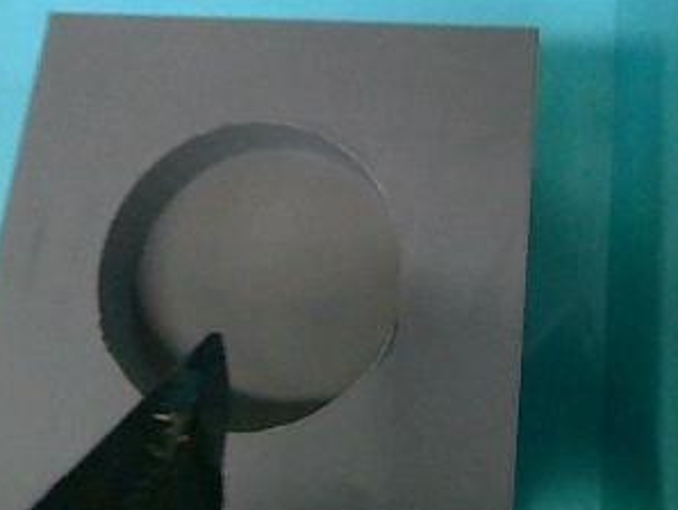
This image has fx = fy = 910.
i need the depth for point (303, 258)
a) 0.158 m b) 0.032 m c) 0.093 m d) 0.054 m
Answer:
a
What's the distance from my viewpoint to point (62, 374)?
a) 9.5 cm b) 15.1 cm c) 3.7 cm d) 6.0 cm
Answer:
b
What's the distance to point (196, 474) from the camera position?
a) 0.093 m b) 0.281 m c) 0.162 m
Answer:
a
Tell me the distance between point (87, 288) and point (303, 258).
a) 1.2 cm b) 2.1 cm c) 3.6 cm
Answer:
c
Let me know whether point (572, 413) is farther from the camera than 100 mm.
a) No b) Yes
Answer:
b
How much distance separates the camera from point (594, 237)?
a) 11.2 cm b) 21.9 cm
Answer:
b
